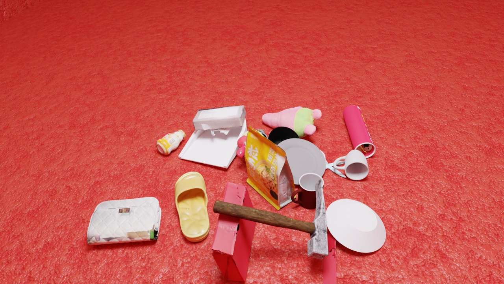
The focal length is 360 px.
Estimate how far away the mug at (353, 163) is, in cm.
117.3
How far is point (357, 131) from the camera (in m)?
1.256
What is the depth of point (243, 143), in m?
1.183
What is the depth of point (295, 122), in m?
1.286
